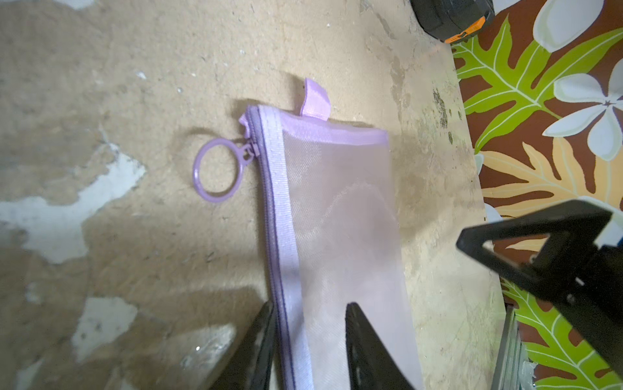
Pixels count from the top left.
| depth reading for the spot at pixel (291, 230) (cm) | 10.5 |
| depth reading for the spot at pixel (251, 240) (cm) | 9.9 |
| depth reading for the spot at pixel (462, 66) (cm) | 48.1 |
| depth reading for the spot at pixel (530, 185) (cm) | 42.9 |
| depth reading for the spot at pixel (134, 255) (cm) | 7.2 |
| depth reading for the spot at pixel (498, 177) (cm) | 46.3 |
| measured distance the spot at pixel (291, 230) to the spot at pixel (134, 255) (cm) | 5.9 |
